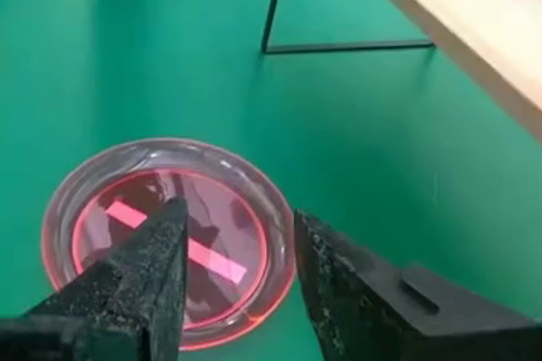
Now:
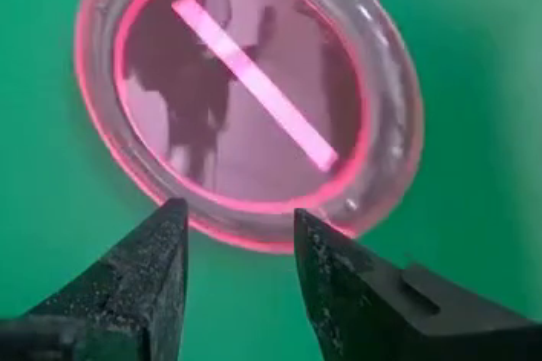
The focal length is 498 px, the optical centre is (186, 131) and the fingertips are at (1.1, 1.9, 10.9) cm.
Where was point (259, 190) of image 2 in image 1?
[196, 312]
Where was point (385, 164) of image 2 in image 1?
[283, 265]
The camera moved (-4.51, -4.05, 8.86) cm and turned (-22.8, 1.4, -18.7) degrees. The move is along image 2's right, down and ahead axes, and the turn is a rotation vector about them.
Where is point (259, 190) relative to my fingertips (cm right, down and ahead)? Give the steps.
Same point in image 1: (196, 312)
Lens distortion: small
Without the rotation = (196, 312) rotated by (22.8, -1.4, 18.7) degrees = (160, 102)
Disparity in x = 160 - 259 = -99 px
Pixels from centre = 160 - 186 = -26 px
Depth = (focal length × move right - pixels from centre × move ahead) / disparity = (498 × (-4.51) - (-26) × 8.86) / (-99) = (-2245.98 - (-230.36)) / (-99) = -2015.62 / (-99) = 20.4 cm
Right of the camera = (x - centre x) × depth / focal length = (259 - 186) × 20.4 / 498 = 3.0 cm
Down from the camera = (y - centre y) × depth / focal length = (190 - 131) × 20.4 / 498 = 2.4 cm
From the fingertips = (right, down, depth) - fingertips = (3.0, 2.4, 20.4) - (1.1, 1.9, 10.9) = (1.9, 0.5, 9.5) cm
Between the fingers? no
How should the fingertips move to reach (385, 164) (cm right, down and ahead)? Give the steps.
Same point in image 1: (283, 265)
Lens distortion: small
Without the rotation = (283, 265) rotated by (22.8, -1.4, 18.7) degrees = (253, 88)
Disparity in x = 253 - 385 = -132 px
Pixels from centre = 253 - 186 = 67 px
Depth = (focal length × move right - pixels from centre × move ahead) / disparity = (498 × (-4.51) - 67 × 8.86) / (-132) = (-2245.98 - 593.62) / (-132) = -2839.6 / (-132) = 21.5 cm
Right of the camera = (x - centre x) × depth / focal length = (385 - 186) × 21.5 / 498 = 8.6 cm
Down from the camera = (y - centre y) × depth / focal length = (164 - 131) × 21.5 / 498 = 1.4 cm
From the fingertips = (right, down, depth) - fingertips = (8.6, 1.4, 21.5) - (1.1, 1.9, 10.9) = (7.5, -0.5, 10.6) cm
Between the fingers? no
